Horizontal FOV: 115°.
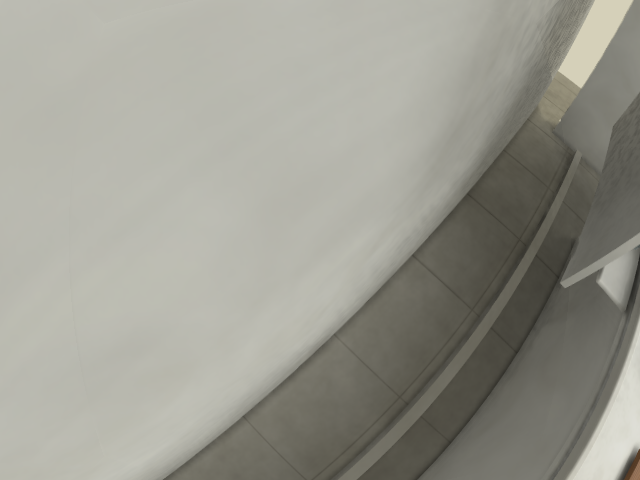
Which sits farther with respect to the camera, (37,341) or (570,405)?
(570,405)

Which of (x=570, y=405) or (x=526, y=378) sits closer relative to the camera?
(x=570, y=405)

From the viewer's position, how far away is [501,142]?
1.529m

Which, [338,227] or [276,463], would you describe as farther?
[276,463]

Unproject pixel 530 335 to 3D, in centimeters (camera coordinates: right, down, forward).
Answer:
(115.3, 52.3, 143.7)

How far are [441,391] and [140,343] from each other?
4.642ft

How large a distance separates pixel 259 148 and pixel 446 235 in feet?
5.661

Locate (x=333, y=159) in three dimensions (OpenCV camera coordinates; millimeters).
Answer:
(12, -70, 274)

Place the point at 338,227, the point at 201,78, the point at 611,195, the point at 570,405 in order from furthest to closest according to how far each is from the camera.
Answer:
the point at 611,195 → the point at 570,405 → the point at 338,227 → the point at 201,78

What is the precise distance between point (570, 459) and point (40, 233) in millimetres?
1048

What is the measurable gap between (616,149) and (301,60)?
1736 mm

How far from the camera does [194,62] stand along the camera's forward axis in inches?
4.53

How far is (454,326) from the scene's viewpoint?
1513 millimetres

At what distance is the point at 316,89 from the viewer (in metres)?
0.189

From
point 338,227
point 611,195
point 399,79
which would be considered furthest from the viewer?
point 611,195

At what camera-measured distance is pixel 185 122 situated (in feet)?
0.444

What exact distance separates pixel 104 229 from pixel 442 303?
1.650 meters

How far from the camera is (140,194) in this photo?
143 mm

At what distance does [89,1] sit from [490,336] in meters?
1.822

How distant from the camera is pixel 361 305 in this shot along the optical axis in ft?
4.948

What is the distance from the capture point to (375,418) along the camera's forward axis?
4.349 feet

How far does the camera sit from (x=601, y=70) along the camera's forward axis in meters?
1.459

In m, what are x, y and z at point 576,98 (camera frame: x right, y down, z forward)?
(2.037, -1.124, 1.787)
